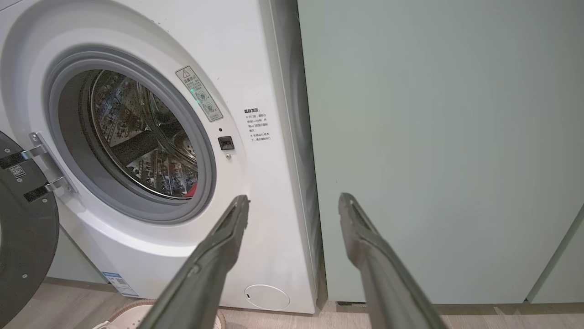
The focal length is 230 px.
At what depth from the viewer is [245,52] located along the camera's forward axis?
0.890 feet

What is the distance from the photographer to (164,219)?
47.9 cm

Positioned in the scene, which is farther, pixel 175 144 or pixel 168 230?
pixel 175 144

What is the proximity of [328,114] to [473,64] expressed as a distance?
17.5 cm

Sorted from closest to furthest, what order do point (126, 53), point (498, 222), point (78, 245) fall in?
point (126, 53)
point (498, 222)
point (78, 245)

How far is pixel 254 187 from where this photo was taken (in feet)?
1.22

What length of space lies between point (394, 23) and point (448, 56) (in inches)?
2.87

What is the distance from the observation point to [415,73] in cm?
26.1

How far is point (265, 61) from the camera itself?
27.3cm

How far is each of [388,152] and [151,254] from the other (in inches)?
21.97

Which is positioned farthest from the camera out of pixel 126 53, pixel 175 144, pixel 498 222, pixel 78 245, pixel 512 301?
pixel 175 144

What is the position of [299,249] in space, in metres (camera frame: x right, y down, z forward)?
(0.015, 0.163, 0.434)

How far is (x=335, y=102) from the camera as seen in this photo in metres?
0.29

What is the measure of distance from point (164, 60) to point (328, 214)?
34.6 cm

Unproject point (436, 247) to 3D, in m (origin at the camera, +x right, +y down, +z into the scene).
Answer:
(0.258, 0.144, 0.391)

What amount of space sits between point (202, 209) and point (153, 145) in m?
0.40

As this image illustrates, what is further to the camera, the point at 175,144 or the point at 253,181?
the point at 175,144

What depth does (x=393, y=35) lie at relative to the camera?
24.5 centimetres

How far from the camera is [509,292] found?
1.401 feet

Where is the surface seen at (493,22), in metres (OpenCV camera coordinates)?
(0.219, -0.157, 0.227)

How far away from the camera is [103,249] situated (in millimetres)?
545

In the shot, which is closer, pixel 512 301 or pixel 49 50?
pixel 49 50

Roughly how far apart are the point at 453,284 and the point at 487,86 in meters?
0.39
